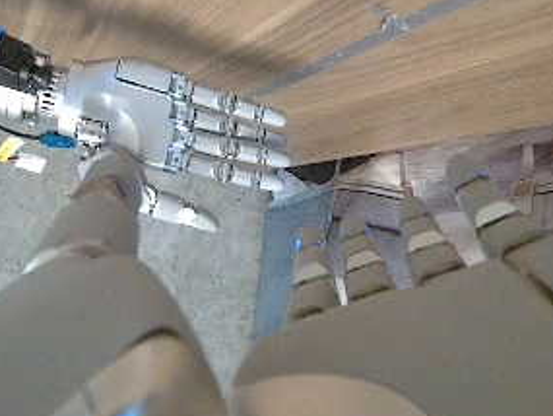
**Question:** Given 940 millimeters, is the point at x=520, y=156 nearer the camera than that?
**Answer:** Yes.

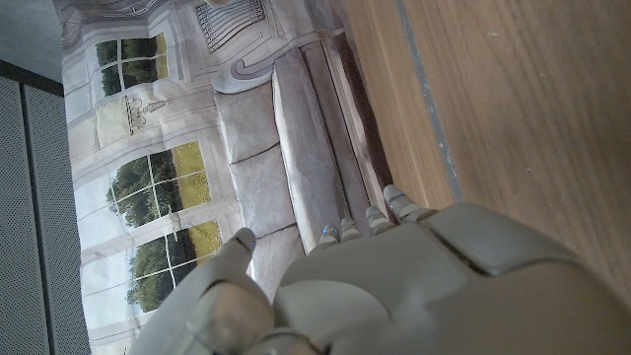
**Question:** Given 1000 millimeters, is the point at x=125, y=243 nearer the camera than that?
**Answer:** Yes.

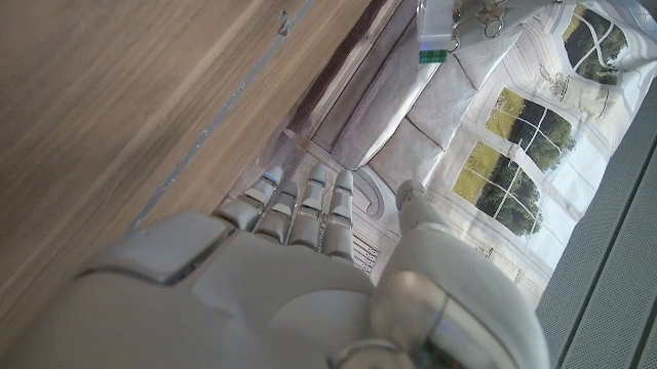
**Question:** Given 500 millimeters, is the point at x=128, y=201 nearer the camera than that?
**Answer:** Yes.

